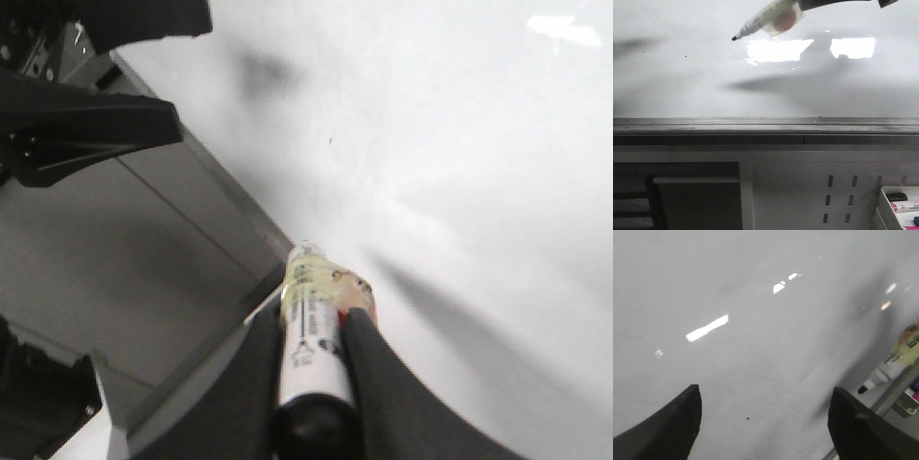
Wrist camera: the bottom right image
(1) Robot, is the board at column 756, row 302 under 9 centimetres from your finger tips? Return JSON.
Solution: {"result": false}
(2) How much lateral travel brings the tool tip in line with the marker at column 887, row 369? I need it in centimeters. Return JSON. Count right as positive.
Solution: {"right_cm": 10.2}
(3) how much further does the gripper need to advance to be level with the marker at column 887, row 369
I need it in centimeters. Return JSON.
Solution: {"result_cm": 7.7}
